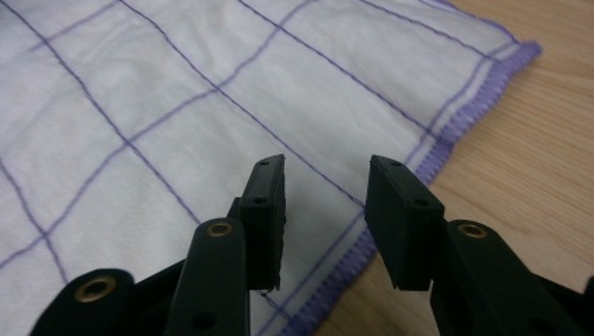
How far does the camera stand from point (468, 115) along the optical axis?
0.13m

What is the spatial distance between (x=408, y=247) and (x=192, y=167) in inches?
3.53

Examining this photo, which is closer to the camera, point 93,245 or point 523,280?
point 523,280

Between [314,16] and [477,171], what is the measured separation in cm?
11.4

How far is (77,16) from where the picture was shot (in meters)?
0.17

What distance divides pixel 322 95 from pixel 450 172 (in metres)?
0.06

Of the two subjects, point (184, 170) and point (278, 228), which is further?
point (184, 170)

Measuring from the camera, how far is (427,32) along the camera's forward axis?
0.516 ft

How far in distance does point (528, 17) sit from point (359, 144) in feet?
0.41

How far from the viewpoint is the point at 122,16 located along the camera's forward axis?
0.17m

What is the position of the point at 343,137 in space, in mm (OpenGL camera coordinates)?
(20, 13, -129)

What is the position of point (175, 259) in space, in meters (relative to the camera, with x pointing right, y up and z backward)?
(-0.043, -0.033, -0.108)

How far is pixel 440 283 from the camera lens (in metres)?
0.07

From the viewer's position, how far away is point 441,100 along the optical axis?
0.449 ft

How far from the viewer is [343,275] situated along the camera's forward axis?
104 millimetres

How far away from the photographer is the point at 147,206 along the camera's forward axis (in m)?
0.12

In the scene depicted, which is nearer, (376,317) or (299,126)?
(376,317)
